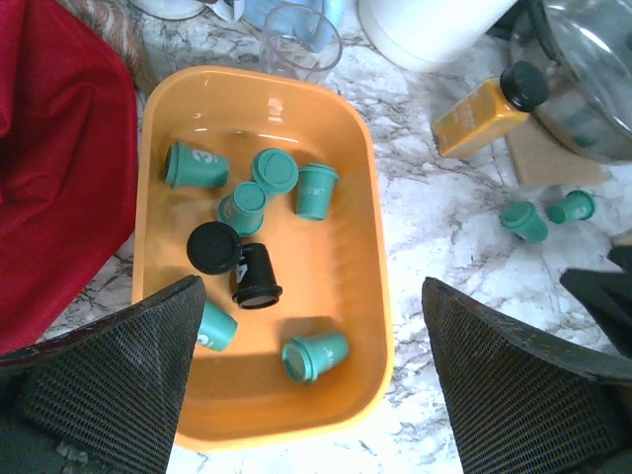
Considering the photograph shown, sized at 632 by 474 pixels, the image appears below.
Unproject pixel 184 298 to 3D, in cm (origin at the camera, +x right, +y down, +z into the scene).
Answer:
(-4.4, 2.0, 13.0)

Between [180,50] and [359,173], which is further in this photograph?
[180,50]

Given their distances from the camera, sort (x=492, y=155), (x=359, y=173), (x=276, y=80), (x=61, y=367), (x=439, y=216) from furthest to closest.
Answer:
1. (x=492, y=155)
2. (x=439, y=216)
3. (x=359, y=173)
4. (x=276, y=80)
5. (x=61, y=367)

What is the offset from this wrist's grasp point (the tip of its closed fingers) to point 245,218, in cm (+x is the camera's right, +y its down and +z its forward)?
(-4.4, -3.2, 12.6)

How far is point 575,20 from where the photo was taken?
0.502m

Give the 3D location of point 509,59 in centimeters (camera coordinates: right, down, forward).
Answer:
(25.0, -23.1, 49.6)

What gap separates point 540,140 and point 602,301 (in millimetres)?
249

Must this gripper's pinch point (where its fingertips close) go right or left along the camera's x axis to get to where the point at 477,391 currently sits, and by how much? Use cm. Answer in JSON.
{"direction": "right", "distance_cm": 4.7}

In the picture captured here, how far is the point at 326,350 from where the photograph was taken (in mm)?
279

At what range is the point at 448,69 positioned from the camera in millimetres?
451

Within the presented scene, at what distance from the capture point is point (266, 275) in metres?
0.274

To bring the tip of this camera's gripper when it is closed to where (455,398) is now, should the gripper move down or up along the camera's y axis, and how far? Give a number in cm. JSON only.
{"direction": "down", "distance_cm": 2.9}

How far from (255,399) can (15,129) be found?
0.246 meters

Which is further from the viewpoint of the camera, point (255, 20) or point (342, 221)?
point (255, 20)

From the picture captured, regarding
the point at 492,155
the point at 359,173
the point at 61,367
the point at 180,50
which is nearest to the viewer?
the point at 61,367

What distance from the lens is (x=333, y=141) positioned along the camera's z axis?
0.326 metres

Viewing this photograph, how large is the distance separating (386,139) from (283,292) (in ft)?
0.630

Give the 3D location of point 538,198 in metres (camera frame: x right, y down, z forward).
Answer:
(0.262, -0.046, 0.450)

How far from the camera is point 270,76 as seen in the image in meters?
0.278

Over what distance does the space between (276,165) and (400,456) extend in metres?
0.252

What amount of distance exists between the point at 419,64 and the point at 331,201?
0.649 feet

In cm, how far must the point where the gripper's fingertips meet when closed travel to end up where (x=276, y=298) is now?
13.0

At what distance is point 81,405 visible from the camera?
0.248 feet

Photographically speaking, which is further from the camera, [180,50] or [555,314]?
[555,314]

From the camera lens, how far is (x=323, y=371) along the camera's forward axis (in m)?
0.277

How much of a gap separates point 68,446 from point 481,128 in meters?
0.377

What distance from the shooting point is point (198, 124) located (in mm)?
306
